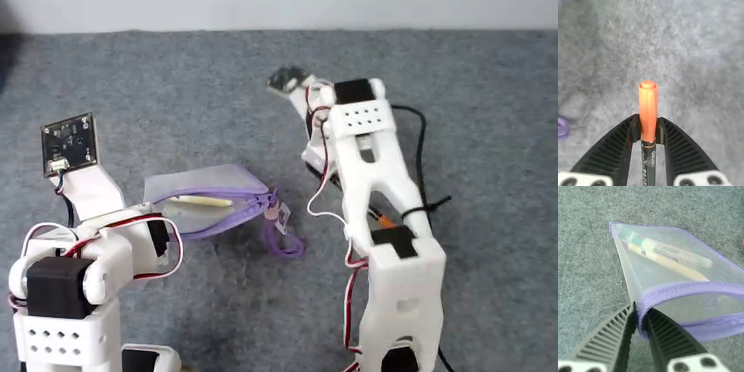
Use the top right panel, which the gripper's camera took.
The vector from pixel column 571, row 57 to the pen seen at column 647, row 116 has a length of 3.7 inches.
Comparing pixel column 707, row 77 and the pen seen at column 647, row 116, the smaller distance from the camera belongs to the pen seen at column 647, row 116.
Pixel column 742, row 176 appears at a camera distance of 8.1 inches.
In this image, the depth of pixel column 647, row 53 is roughly 6.1 inches.
Between pixel column 688, row 163 and pixel column 659, row 70, the greater distance from the camera belongs to pixel column 659, row 70.
